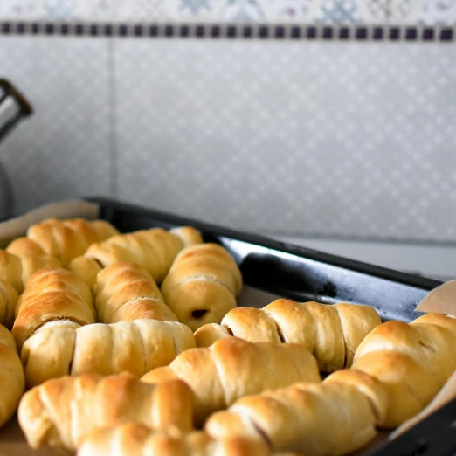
[request] Can the hand, opened 1 inch, get around the golden brown croissant roll @ column 300, row 328? Reply YES or NO.
[reply] NO
[request] Check the length of the golden brown croissant roll @ column 300, row 328. Round it.
[reply] 5 inches
[request] Which of these is closer to the viewer: the kettle spout or the golden brown croissant roll @ column 300, row 328?
[reply] the golden brown croissant roll
